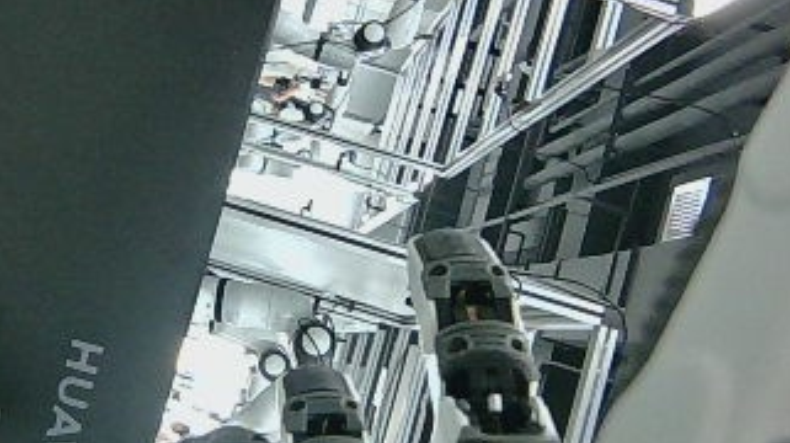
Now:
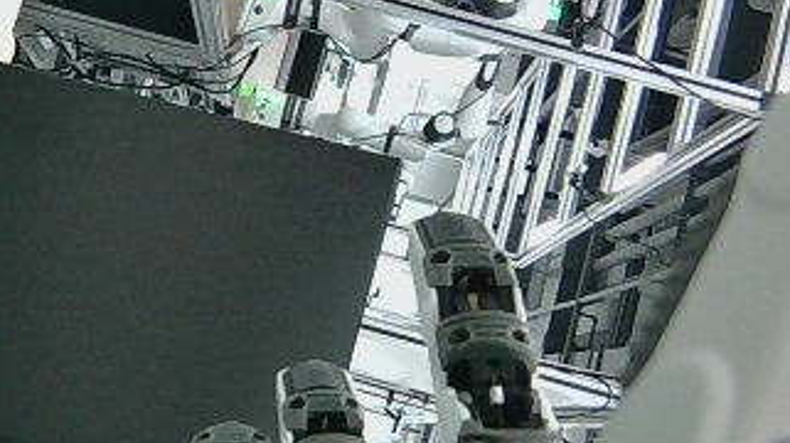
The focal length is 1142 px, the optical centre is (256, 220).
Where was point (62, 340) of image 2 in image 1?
out of view
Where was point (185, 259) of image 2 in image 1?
[62, 92]
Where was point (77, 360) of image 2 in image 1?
out of view
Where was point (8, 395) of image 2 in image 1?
out of view
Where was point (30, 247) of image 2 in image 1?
out of view
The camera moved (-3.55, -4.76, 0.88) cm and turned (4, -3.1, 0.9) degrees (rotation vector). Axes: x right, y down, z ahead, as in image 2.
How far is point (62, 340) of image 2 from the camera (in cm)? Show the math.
In image 1: out of view, so can't triangulate
Depth by eye ≈ 65.3 cm
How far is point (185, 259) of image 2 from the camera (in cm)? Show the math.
In image 1: (62, 92)
Lens distortion: small
With the camera's turn undone = (62, 92) rotated by (-4, 3.1, -0.9) degrees = (125, 175)
Parallax in y = 175 − 259 = -84 px
Pixels from centre = 175 − 220 = -45 px
Depth = (focal length × move down − pixels from centre × move ahead) ÷ parallax = (1142 × (-4.76) − (-45) × 0.88) ÷ (-84) = (-5435.92 − (-39.6)) ÷ (-84) = -5396.32 ÷ (-84) = 64.2 cm
